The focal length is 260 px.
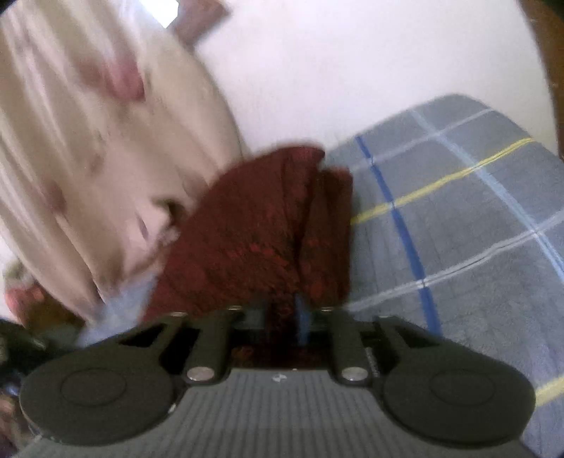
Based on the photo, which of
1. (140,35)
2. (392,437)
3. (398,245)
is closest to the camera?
(392,437)

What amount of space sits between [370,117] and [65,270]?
1004 millimetres

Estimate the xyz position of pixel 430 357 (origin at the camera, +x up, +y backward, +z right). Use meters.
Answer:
(-0.034, -0.058, 0.042)

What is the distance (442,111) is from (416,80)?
73mm

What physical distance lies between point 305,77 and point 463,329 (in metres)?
0.41

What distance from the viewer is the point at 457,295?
0.14 metres

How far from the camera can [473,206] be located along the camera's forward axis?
178 millimetres

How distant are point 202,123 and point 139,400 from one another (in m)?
0.45

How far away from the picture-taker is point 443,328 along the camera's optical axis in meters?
0.13

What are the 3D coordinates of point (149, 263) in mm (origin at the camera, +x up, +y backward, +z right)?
(-77, -634, -335)

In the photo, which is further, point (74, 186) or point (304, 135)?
point (74, 186)

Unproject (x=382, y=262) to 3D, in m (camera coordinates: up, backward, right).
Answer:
(-0.024, -0.208, 0.089)

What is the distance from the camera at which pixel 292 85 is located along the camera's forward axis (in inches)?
15.33

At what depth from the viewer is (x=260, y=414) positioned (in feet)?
0.15

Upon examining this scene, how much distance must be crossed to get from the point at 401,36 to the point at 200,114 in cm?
36.7

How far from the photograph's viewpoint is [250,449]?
0.117ft

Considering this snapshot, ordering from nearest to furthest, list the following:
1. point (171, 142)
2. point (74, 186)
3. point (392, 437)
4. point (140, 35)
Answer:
1. point (392, 437)
2. point (140, 35)
3. point (171, 142)
4. point (74, 186)

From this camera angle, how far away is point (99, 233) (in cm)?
63.6

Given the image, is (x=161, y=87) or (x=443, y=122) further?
(x=161, y=87)

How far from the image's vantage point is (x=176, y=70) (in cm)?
37.1

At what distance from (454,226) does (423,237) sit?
30mm

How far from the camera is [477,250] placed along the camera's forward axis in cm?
15.1

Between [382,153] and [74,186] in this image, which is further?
[74,186]
